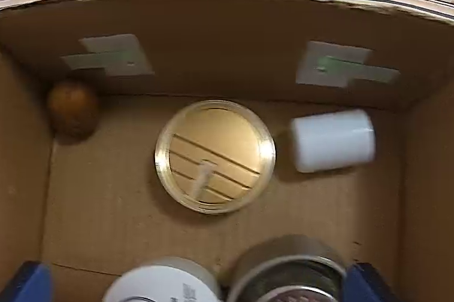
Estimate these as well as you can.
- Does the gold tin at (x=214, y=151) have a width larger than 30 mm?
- Yep
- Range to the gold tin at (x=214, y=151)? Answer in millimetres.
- Looks like 206 mm.
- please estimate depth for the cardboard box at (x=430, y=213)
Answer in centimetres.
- Approximately 17.9 cm.
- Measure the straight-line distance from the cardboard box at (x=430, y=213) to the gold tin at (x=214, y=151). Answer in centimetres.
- 13.2 cm or so.
